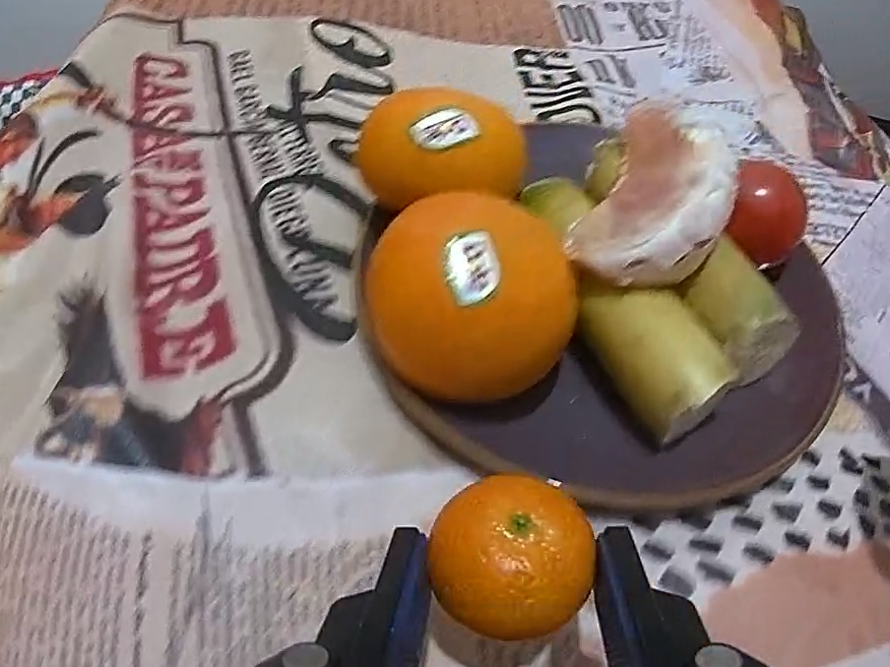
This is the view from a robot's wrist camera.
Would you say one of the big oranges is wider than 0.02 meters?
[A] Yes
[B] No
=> [A] Yes
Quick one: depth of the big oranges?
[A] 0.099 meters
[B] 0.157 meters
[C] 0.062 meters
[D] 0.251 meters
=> [B] 0.157 meters
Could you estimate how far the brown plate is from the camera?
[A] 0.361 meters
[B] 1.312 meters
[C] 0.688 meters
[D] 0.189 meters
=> [D] 0.189 meters
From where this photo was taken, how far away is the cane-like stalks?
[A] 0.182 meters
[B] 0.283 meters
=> [A] 0.182 meters
